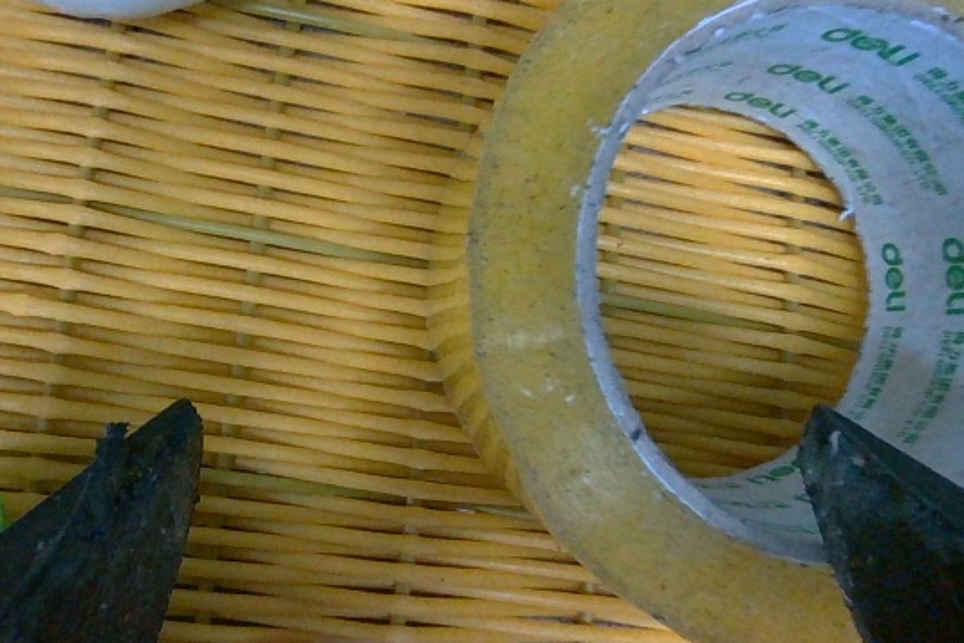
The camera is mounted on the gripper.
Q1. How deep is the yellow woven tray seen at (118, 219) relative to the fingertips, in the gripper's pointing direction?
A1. 4.1 centimeters

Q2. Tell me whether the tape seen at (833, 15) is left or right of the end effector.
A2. right

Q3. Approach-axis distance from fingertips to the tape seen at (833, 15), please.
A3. 3.0 centimeters

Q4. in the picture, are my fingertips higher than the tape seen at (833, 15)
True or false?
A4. false

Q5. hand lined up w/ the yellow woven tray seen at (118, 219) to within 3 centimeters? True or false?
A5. false

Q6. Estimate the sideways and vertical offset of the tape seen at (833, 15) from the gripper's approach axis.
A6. right 4.8 centimeters; up 5.1 centimeters

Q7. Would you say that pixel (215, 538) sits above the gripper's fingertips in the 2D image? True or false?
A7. false

